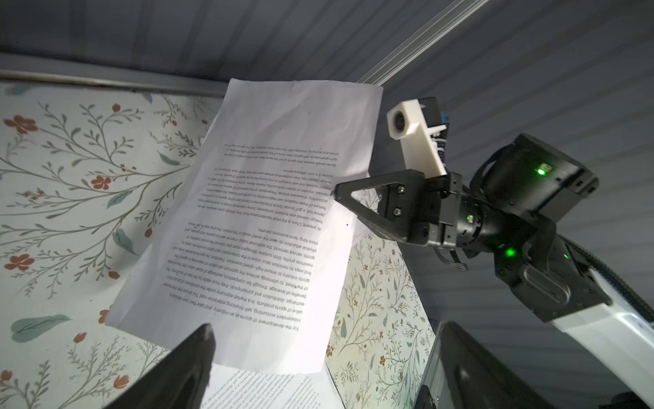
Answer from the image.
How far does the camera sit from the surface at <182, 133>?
331 mm.
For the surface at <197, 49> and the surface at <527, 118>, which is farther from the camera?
The surface at <527, 118>.
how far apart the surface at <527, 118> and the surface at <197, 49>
650 mm.
